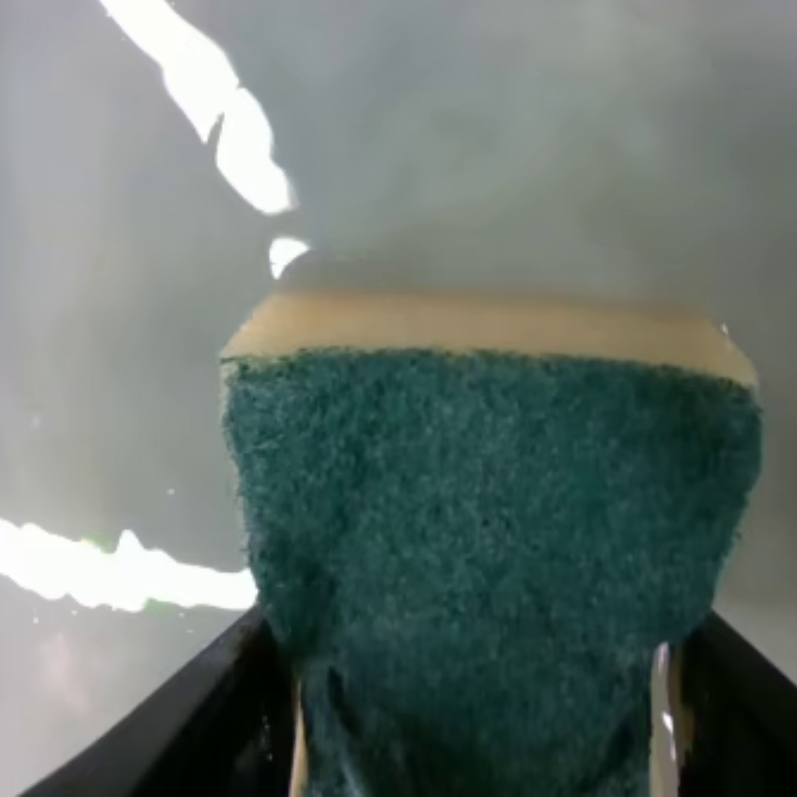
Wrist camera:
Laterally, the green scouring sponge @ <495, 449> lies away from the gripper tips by 0.2 cm right.
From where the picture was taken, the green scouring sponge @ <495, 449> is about 8.2 cm away.
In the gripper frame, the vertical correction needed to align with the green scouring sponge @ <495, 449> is 2.8 cm up.
